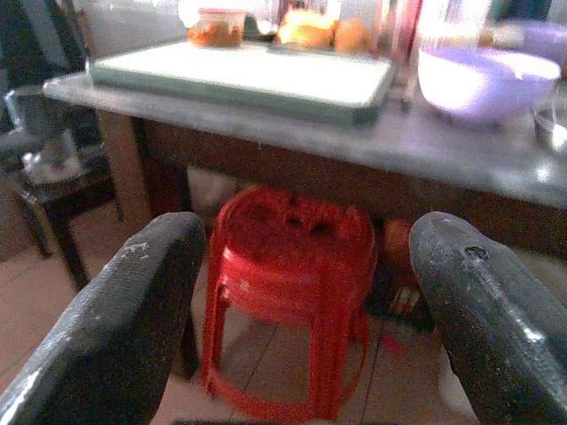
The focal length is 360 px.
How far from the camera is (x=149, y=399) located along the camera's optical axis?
6.7 cm

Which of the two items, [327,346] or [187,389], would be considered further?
[187,389]

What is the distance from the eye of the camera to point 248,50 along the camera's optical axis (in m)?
0.58

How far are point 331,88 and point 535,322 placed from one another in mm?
401

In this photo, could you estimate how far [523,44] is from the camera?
2.129 ft

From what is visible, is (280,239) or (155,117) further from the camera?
(280,239)

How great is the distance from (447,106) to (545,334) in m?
0.39

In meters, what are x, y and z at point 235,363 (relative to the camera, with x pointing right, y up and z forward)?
(-0.131, -0.385, 0.903)

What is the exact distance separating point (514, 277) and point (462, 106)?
1.195 ft

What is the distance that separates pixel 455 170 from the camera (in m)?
0.32

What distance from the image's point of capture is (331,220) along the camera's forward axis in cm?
68.4

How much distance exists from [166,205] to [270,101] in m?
0.28

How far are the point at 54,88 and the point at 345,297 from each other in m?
0.51

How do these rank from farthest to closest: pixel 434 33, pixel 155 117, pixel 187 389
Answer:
pixel 187 389 → pixel 434 33 → pixel 155 117

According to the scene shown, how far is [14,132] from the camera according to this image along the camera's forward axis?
2.452 feet

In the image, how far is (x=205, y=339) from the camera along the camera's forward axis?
74.7 cm

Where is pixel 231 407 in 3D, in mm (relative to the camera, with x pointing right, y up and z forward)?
(-129, -457, 829)

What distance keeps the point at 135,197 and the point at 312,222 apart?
1.018ft

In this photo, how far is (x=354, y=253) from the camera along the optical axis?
62.2 cm

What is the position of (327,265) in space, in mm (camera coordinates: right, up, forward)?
(66, -88, 583)

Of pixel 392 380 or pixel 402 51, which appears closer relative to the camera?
pixel 402 51

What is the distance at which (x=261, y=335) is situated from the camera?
972 mm

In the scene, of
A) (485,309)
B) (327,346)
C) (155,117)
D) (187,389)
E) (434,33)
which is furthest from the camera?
(187,389)
